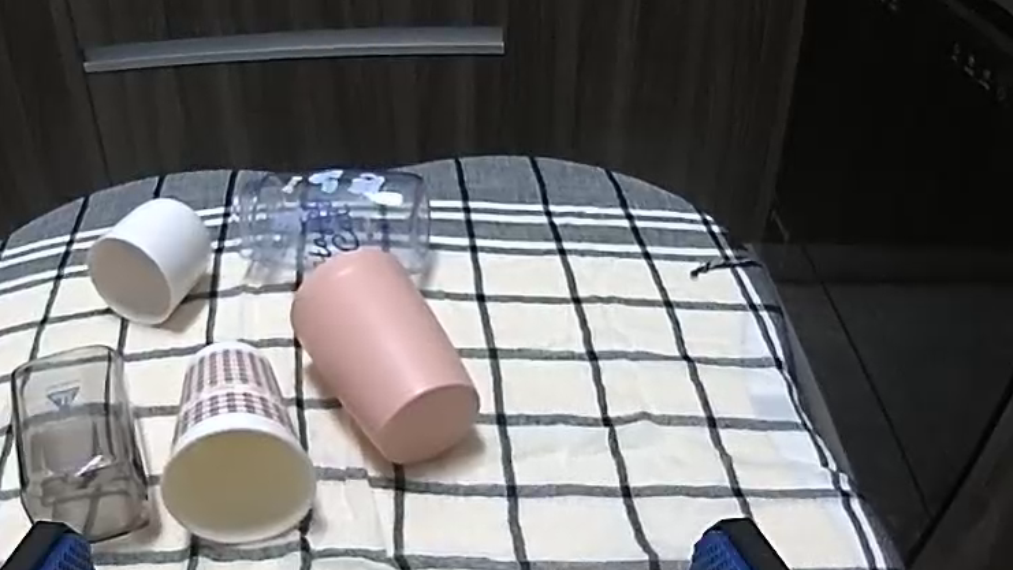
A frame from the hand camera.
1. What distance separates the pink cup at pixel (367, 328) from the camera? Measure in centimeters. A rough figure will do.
44 centimeters
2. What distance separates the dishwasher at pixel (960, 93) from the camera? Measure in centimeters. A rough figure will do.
62 centimeters
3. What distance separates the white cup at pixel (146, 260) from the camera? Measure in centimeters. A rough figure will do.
51 centimeters
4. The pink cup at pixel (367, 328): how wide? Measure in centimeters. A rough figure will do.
7 centimeters
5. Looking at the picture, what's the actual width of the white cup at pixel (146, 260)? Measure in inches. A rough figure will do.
3 inches
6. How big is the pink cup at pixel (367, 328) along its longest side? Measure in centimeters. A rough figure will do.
12 centimeters
